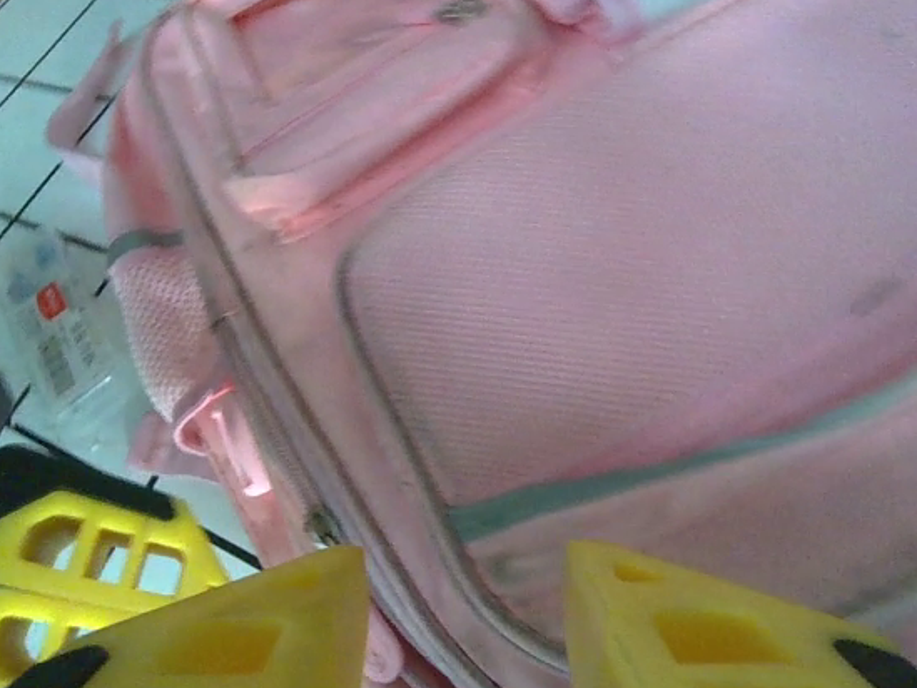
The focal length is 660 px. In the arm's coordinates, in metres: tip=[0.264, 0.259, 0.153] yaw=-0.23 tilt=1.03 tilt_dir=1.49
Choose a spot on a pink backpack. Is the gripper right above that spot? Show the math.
Pink backpack: at (633, 263)
Going straight down, the gripper lands at: (533, 636)
Gap right in the image: about 0.035 m
Gap up in the image: about 0.083 m
Image right, in the arm's axes = (cos(yaw), sin(yaw)) = (cos(-0.23), sin(-0.23)) = (0.974, -0.228)
Image up, in the arm's axes = (-sin(yaw), cos(yaw)) = (0.228, 0.974)
Move = gap right * image right + gap up * image up = 0.035 * (0.974, -0.228) + 0.083 * (0.228, 0.974) = (0.053, 0.073) m
Target = tip + move = (0.264, 0.259) + (0.053, 0.073) = (0.317, 0.332) m
Length of the move = sqrt(0.053^2 + 0.073^2) = 0.090 m
Lined up (within 0.02 m)? 0.090 >= 0.02, so no
